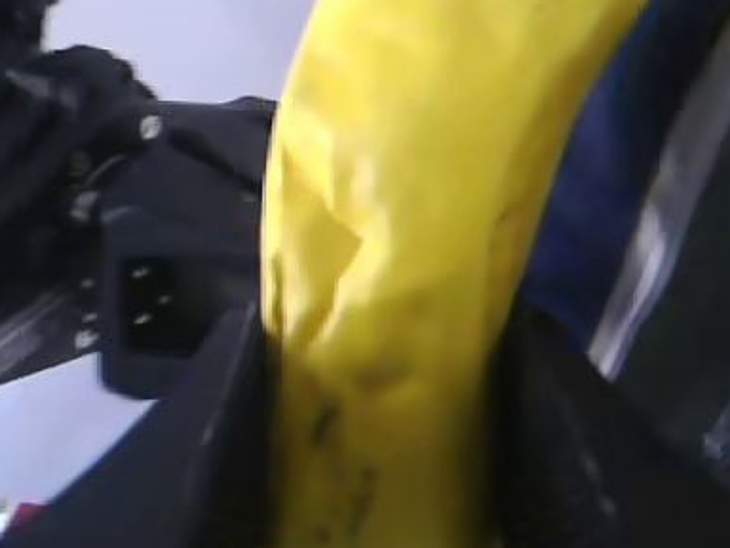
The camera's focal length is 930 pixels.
* **distance from camera to the point at (485, 524) (mm):** 110
* **sensor-to-banana located at (407, 183) distance (mm):** 93
* **the point at (485, 524) → the banana located at (407, 183) length (mm):** 42
* **the point at (116, 274) depth (from camera) (mm):** 199
* **farther one between the point at (280, 50) and the point at (396, 419):** point at (280, 50)
